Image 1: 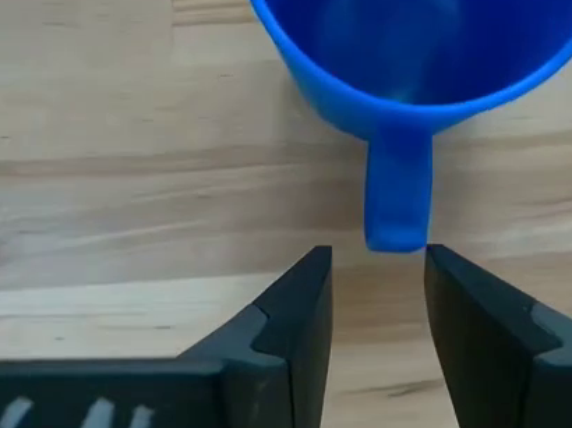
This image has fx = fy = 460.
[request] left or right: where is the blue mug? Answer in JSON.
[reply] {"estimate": "right"}
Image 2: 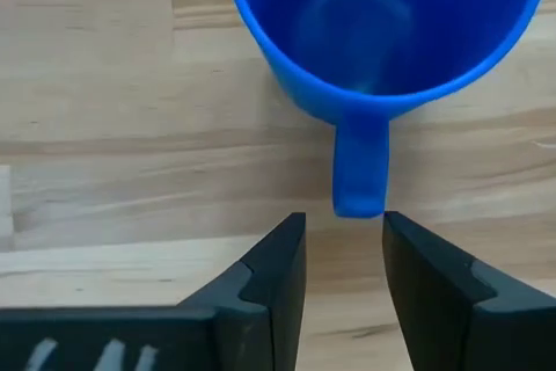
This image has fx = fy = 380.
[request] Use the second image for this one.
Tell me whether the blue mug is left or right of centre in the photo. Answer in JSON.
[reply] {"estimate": "right"}
